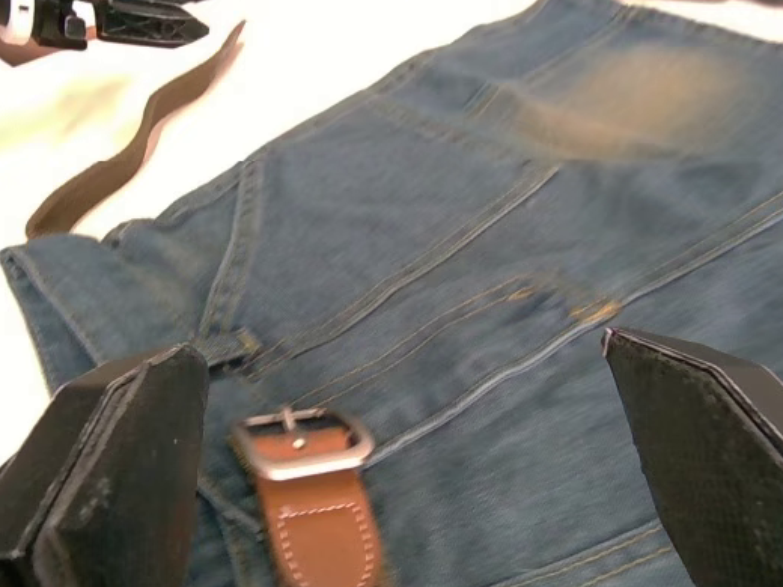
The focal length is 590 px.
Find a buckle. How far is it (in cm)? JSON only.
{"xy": [351, 458], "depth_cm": 17.7}
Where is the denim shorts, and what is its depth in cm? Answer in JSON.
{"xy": [414, 265], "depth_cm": 27.8}
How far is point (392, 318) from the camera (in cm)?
25.5
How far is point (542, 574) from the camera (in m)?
0.175
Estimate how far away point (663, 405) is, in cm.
8.4
